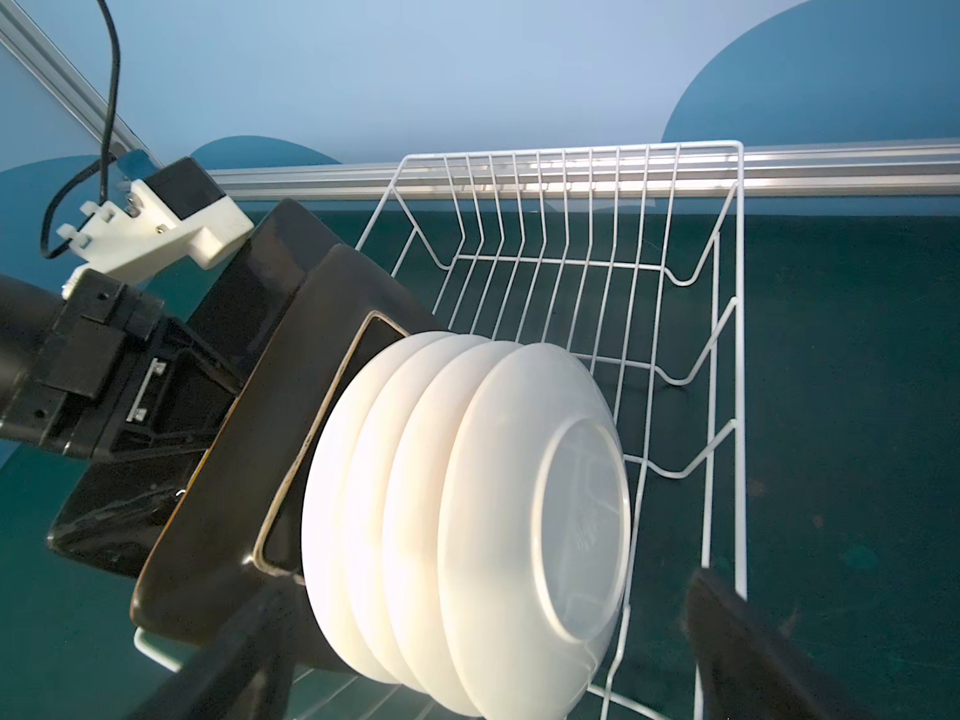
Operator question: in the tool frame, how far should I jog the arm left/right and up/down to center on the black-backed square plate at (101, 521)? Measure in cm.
left by 18.0 and down by 6.6
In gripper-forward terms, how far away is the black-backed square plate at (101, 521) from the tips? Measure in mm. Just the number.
82
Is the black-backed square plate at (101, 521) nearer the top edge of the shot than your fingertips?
yes
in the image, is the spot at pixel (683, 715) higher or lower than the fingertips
lower
